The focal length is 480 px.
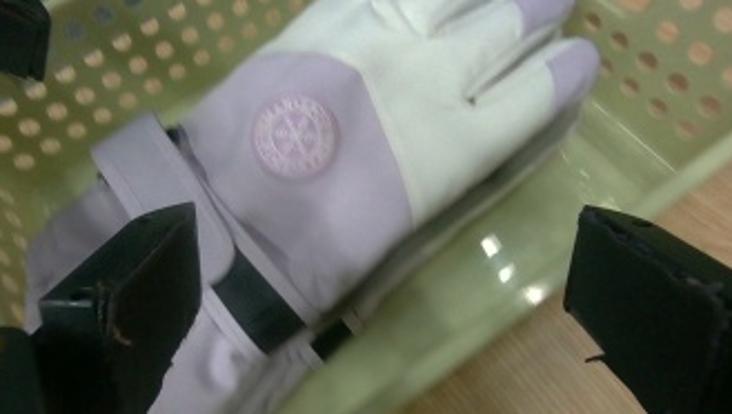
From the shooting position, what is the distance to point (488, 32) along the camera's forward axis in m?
0.181

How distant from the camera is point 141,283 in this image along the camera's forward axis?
6.5 centimetres

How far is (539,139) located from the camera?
0.627ft

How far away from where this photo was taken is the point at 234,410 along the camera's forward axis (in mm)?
152

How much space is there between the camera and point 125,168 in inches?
6.36

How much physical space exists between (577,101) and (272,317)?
136 mm

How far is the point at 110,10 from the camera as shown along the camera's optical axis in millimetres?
208

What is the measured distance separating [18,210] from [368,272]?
18.6 cm

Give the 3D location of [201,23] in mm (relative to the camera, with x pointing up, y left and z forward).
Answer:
(93, 83, 239)

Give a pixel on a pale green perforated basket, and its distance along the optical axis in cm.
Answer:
(143, 45), 22.9 cm

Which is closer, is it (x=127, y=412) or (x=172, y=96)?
(x=127, y=412)

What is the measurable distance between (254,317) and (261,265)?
0.63 inches

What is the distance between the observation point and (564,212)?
0.727ft

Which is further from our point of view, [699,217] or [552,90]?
[699,217]

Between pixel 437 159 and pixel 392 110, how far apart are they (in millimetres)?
24

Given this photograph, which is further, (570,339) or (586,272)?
(570,339)

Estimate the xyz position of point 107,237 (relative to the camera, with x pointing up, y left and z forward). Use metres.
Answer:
(-0.011, 0.092, 0.167)

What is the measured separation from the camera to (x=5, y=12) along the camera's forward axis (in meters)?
0.114
